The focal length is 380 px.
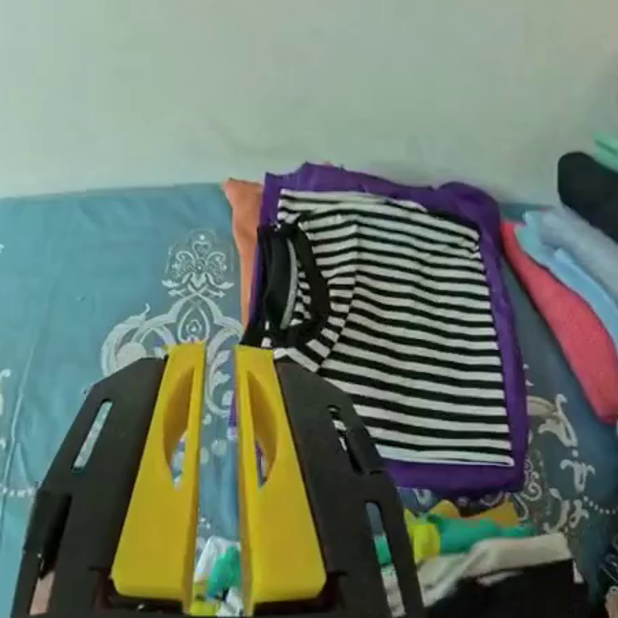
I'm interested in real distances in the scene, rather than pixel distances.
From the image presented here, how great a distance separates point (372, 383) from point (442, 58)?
602mm

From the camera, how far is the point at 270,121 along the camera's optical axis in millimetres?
743

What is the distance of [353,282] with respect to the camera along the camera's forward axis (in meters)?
0.593

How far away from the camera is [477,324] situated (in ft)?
1.934

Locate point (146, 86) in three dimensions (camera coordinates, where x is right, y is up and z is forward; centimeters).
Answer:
(-29.4, 45.1, 64.9)

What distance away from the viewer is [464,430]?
493mm

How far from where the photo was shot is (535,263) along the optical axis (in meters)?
0.726

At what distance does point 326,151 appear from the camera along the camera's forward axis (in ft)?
2.646

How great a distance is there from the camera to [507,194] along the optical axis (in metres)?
0.891

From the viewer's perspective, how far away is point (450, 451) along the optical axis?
473 millimetres

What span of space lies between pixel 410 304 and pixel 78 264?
63.2 centimetres

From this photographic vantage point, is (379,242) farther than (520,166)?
No

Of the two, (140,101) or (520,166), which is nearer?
(140,101)

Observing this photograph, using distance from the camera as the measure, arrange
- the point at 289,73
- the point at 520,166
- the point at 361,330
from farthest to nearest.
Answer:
the point at 520,166, the point at 289,73, the point at 361,330

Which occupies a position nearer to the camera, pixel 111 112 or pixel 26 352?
pixel 26 352

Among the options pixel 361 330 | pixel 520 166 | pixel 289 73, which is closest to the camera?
pixel 361 330

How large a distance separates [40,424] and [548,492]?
82.4cm

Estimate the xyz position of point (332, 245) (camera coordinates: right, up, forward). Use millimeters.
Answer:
(40, 103, 626)

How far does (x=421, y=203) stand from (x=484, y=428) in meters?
0.412

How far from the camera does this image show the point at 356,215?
66.1 centimetres

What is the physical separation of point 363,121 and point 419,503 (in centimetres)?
69.4

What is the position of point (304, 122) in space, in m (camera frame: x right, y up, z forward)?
(0.004, 0.381, 0.749)

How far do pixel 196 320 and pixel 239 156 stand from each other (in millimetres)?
399
